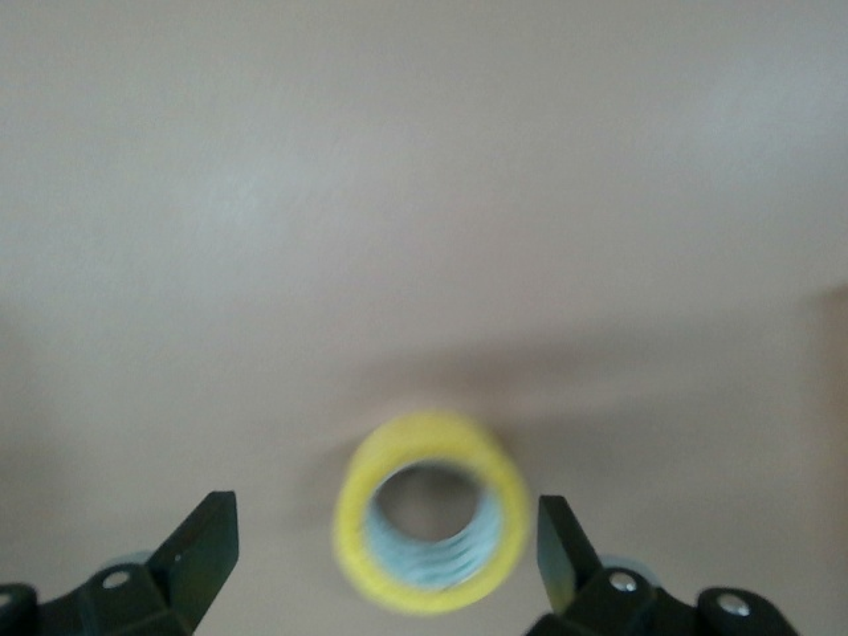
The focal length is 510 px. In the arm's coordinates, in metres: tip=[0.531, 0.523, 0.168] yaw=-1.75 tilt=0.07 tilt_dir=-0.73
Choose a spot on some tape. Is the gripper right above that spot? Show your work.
Tape: at (411, 575)
Going straight down, the gripper lands at: (399, 395)
Offset right in the image ≈ 0.006 m
Offset up in the image ≈ -0.103 m
Image right, in the arm's axes = (cos(yaw), sin(yaw)) = (cos(-1.75), sin(-1.75)) = (-0.178, -0.984)
Image up, in the arm's axes = (-sin(yaw), cos(yaw)) = (0.984, -0.178)
Move = offset right × image right + offset up × image up = 0.006 × (-0.178, -0.984) + (-0.103) × (0.984, -0.178) = (-0.102, 0.012) m
Target = tip + move = (0.531, 0.523) + (-0.102, 0.012) = (0.429, 0.535) m
Distance to move = √((-0.102)² + 0.012²) = 0.103 m
Lined up (within 0.02 m)? 0.103 ≥ 0.02, so no
